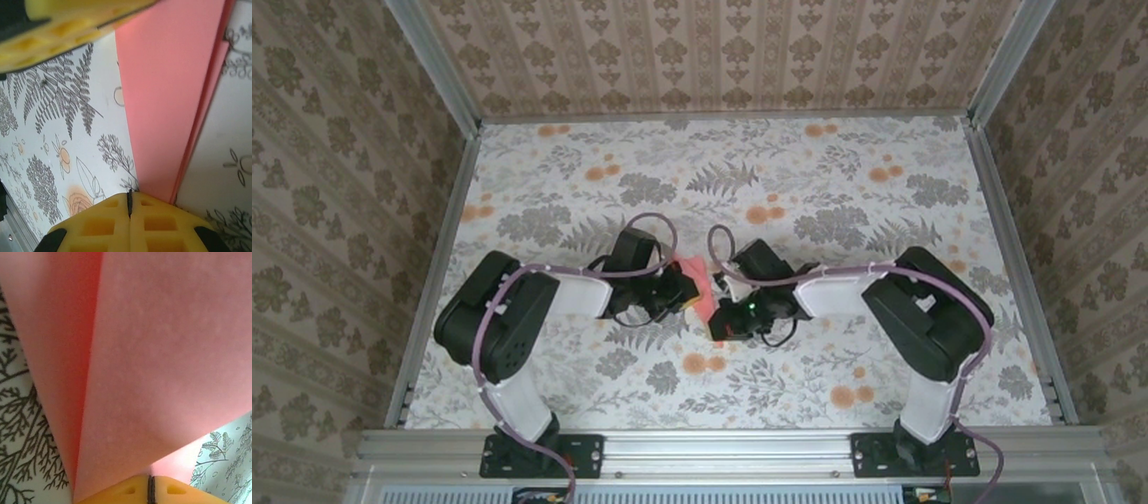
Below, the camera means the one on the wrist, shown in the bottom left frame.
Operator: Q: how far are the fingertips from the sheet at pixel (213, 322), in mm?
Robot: 60mm
